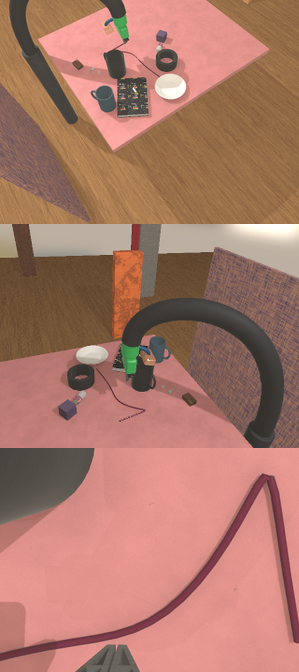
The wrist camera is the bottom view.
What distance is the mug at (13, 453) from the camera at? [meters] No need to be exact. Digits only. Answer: 0.10
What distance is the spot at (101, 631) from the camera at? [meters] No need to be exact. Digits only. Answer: 0.22
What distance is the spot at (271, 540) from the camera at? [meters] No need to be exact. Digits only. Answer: 0.20
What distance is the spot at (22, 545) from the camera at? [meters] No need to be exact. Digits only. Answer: 0.21
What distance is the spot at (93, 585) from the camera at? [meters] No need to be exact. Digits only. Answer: 0.21
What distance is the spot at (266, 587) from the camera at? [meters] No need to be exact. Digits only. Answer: 0.20
